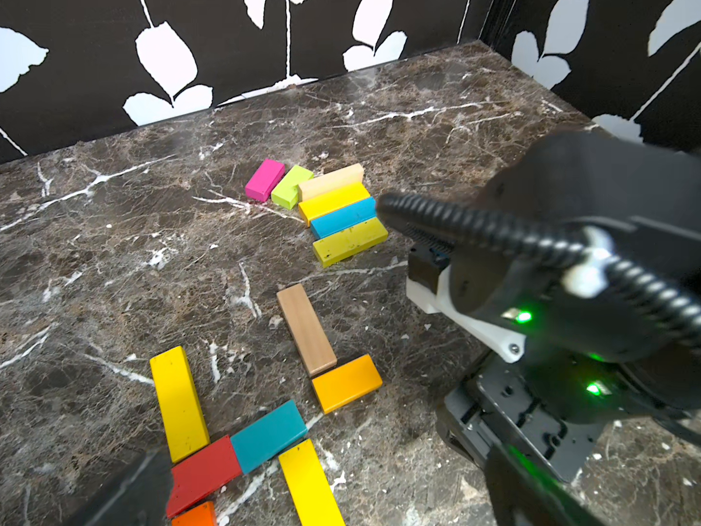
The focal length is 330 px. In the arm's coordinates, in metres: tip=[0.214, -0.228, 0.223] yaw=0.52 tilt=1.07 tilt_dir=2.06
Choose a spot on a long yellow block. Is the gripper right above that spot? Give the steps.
Long yellow block: pixel (313, 497)
Going straight down, the gripper lands at: (312, 494)
Error right in the picture ≈ 0.001 m
Error up in the picture ≈ -0.002 m
Picture right, in the arm's axes = (cos(yaw), sin(yaw)) = (cos(0.52), sin(0.52)) = (0.868, 0.497)
Picture up, in the arm's axes = (-sin(yaw), cos(yaw)) = (-0.497, 0.868)
Move = error right × picture right + error up × picture up = 0.001 × (0.868, 0.497) + (-0.002) × (-0.497, 0.868) = (0.002, -0.001) m
Target = tip + move = (0.214, -0.228) + (0.002, -0.001) = (0.216, -0.229) m
Distance to move = √(0.002² + (-0.001)²) = 0.002 m
Lined up (within 0.02 m)? 0.002 < 0.02, so yes
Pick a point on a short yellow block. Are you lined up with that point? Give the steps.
Short yellow block: pixel (349, 382)
Going straight down, the gripper lands at: (312, 494)
Error right in the picture ≈ 0.033 m
Error up in the picture ≈ 0.081 m
Picture right, in the arm's axes = (cos(yaw), sin(yaw)) = (cos(0.52), sin(0.52)) = (0.868, 0.497)
Picture up, in the arm's axes = (-sin(yaw), cos(yaw)) = (-0.497, 0.868)
Move = error right × picture right + error up × picture up = 0.033 × (0.868, 0.497) + 0.081 × (-0.497, 0.868) = (-0.012, 0.087) m
Target = tip + move = (0.214, -0.228) + (-0.012, 0.087) = (0.202, -0.141) m
Distance to move = √((-0.012)² + 0.087²) = 0.088 m
Lined up (within 0.02 m)? 0.088 ≥ 0.02, so no
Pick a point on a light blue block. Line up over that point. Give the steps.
Light blue block: pixel (278, 430)
Going straight down, the gripper lands at: (312, 494)
Error right in the picture ≈ -0.029 m
Error up in the picture ≈ 0.043 m
Picture right, in the arm's axes = (cos(yaw), sin(yaw)) = (cos(0.52), sin(0.52)) = (0.868, 0.497)
Picture up, in the arm's axes = (-sin(yaw), cos(yaw)) = (-0.497, 0.868)
Move = error right × picture right + error up × picture up = -0.029 × (0.868, 0.497) + 0.043 × (-0.497, 0.868) = (-0.047, 0.023) m
Target = tip + move = (0.214, -0.228) + (-0.047, 0.023) = (0.167, -0.205) m
Distance to move = √((-0.047)² + 0.023²) = 0.052 m
Lined up before moving (within 0.02 m)? 0.052 ≥ 0.02, so no
